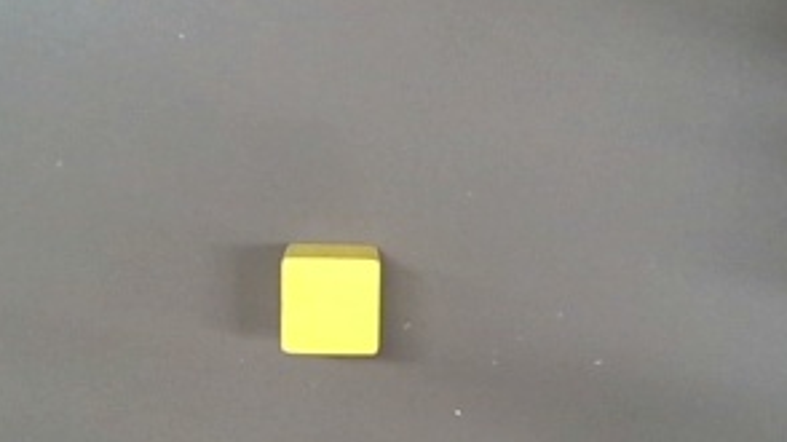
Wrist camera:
Operator: The block at 333,304 width? In cm, please. Roughly is fine. Tell me briefly.
Robot: About 5 cm, judging by the image.
Operator: Estimate the camera's range to the block at 333,304. In cm, please. Roughly is fine. Answer in a sentence.
Robot: The depth is 52 cm.
